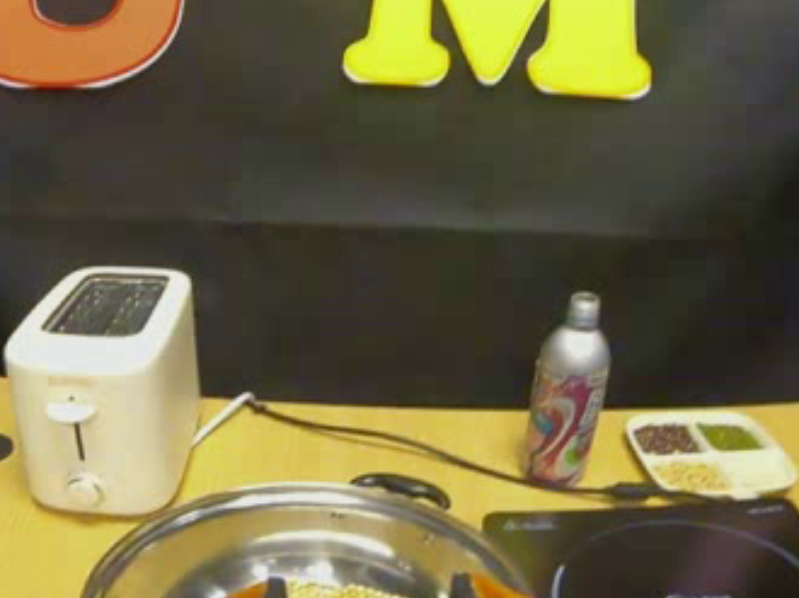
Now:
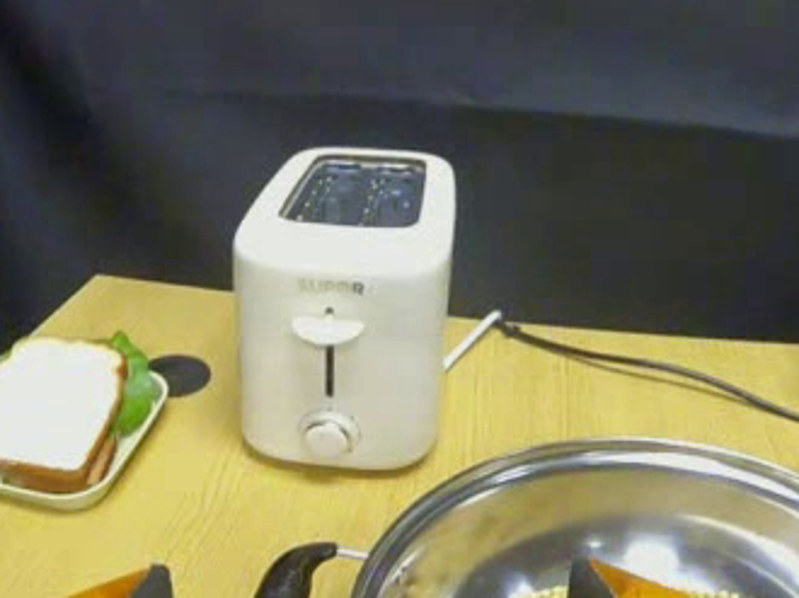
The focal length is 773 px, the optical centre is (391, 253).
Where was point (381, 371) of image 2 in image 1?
[117, 442]
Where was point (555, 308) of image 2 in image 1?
[299, 388]
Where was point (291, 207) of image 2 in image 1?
[57, 319]
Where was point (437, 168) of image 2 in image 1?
[177, 282]
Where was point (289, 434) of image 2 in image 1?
[57, 489]
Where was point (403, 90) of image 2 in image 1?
[167, 210]
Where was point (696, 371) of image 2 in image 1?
[407, 437]
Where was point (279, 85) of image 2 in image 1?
[67, 209]
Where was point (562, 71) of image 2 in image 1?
[296, 187]
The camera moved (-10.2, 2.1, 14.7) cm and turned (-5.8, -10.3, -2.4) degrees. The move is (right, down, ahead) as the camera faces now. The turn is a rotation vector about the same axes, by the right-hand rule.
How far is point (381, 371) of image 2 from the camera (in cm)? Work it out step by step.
Same point in image 1: (117, 442)
Lens distortion: too large to triangulate
Estimated depth ≈ 40.7 cm
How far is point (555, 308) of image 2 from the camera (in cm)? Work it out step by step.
Same point in image 1: (299, 388)
Lens distortion: too large to triangulate
Estimated depth ≈ 73.1 cm
